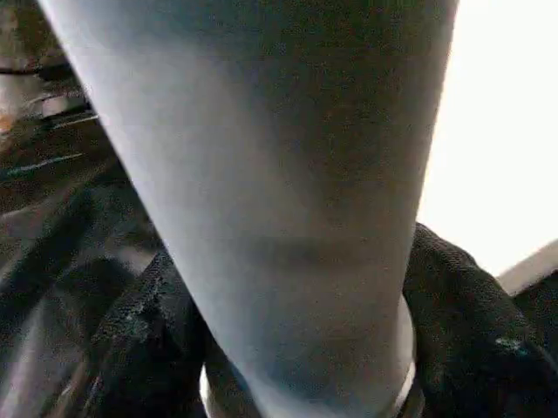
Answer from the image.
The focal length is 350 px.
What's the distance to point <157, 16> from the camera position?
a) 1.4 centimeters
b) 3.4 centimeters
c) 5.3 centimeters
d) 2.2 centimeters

b) 3.4 centimeters

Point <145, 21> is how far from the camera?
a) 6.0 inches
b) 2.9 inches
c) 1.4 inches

c) 1.4 inches

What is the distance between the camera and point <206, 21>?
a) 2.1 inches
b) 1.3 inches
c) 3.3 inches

b) 1.3 inches

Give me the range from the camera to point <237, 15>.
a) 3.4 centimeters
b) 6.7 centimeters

a) 3.4 centimeters

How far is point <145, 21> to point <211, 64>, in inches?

0.3 inches

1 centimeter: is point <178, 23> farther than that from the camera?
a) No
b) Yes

b) Yes

